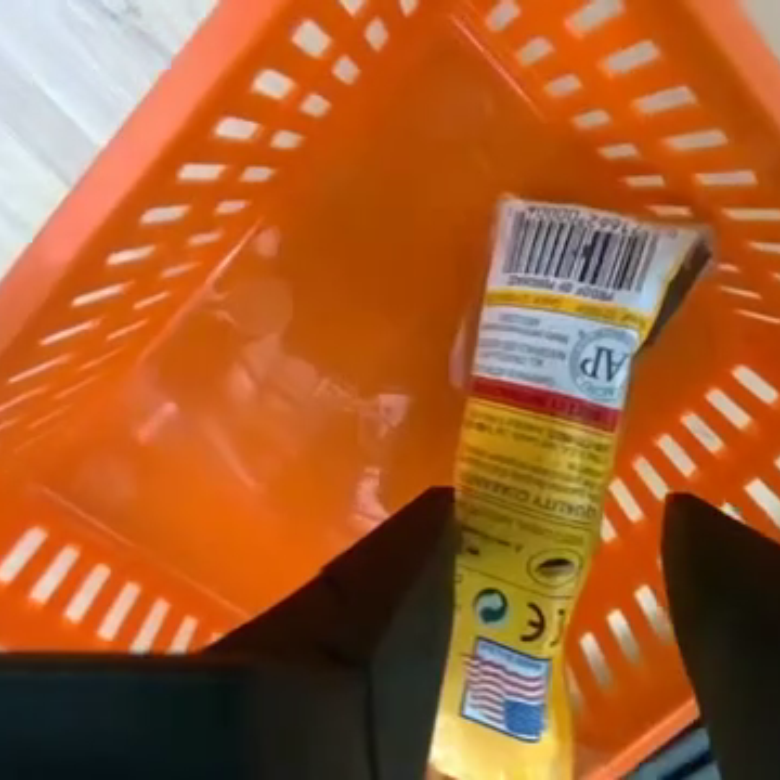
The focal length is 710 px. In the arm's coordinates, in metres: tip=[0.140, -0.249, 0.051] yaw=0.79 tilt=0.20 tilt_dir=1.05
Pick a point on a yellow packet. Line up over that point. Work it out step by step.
Yellow packet: at (553, 380)
Going straight down, the gripper lands at: (553, 528)
Offset right in the picture: about -0.001 m
Offset up in the picture: about 0.025 m
Picture right, in the arm's axes = (cos(yaw), sin(yaw)) = (cos(0.79), sin(0.79)) = (0.704, 0.710)
Picture up, in the arm's axes = (-sin(yaw), cos(yaw)) = (-0.710, 0.704)
Move = offset right * picture right + offset up * picture up = -0.001 * (0.704, 0.710) + 0.025 * (-0.710, 0.704) = (-0.018, 0.017) m
Goal = tip + move = (0.140, -0.249) + (-0.018, 0.017) = (0.122, -0.232) m
Length of the move = sqrt((-0.018)^2 + 0.017^2) = 0.025 m
Lined up before moving (within 0.02 m)? 0.025 >= 0.02, so no
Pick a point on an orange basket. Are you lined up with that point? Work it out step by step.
Orange basket: at (224, 326)
Going straight down, the gripper lands at: (553, 528)
Offset right in the picture: about -0.056 m
Offset up in the picture: about 0.023 m
Picture right, in the arm's axes = (cos(yaw), sin(yaw)) = (cos(0.79), sin(0.79)) = (0.704, 0.710)
Picture up, in the arm's axes = (-sin(yaw), cos(yaw)) = (-0.710, 0.704)
Move = offset right * picture right + offset up * picture up = -0.056 * (0.704, 0.710) + 0.023 * (-0.710, 0.704) = (-0.056, -0.024) m
Goal = tip + move = (0.140, -0.249) + (-0.056, -0.024) = (0.084, -0.273) m
Length of the move = sqrt((-0.056)^2 + (-0.024)^2) = 0.061 m
Lined up (within 0.02 m)? 0.061 >= 0.02, so no
